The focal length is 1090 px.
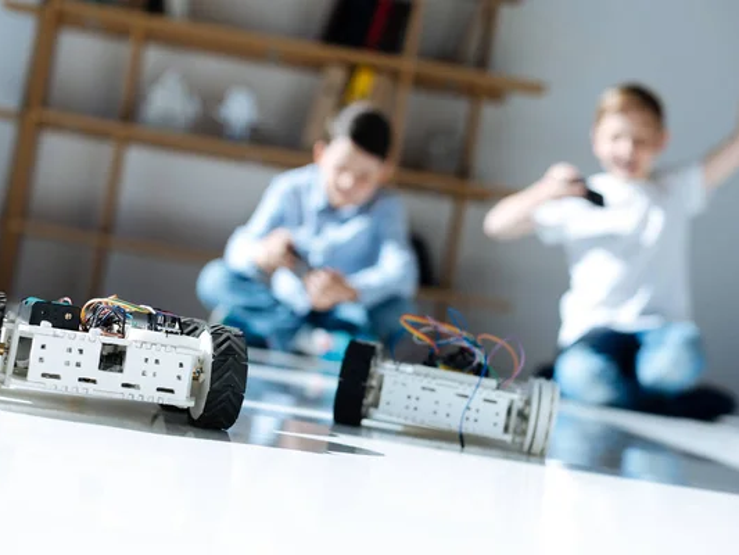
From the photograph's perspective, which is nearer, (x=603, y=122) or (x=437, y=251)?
(x=603, y=122)

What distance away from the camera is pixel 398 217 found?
131 inches

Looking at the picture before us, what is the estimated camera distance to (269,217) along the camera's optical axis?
3.30 m

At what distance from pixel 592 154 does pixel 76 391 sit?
340 cm

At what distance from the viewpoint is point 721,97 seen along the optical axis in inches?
173

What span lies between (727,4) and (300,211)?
217 cm

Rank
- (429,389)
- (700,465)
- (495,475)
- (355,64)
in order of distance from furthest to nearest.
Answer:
(355,64)
(700,465)
(429,389)
(495,475)

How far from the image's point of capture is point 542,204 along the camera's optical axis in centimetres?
303

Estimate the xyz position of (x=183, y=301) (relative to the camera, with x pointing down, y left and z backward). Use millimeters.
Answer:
(94, 722, -4214)

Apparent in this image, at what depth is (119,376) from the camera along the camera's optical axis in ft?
4.14

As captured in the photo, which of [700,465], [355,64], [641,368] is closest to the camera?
[700,465]

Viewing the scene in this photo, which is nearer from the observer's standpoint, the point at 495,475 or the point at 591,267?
the point at 495,475

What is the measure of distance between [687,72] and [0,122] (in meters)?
2.71

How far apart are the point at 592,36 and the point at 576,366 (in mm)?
1742

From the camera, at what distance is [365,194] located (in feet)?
10.9

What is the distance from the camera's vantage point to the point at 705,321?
435 centimetres

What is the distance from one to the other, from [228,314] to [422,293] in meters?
0.90

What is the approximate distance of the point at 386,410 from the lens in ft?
5.28

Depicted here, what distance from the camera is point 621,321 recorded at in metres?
3.28

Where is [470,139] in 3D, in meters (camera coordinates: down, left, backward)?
(-0.53, -0.39, -4.17)

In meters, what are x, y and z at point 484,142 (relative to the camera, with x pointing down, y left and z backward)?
(-0.54, -0.46, -4.33)

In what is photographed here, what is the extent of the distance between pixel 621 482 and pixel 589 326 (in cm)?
185

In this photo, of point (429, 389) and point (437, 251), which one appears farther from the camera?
point (437, 251)
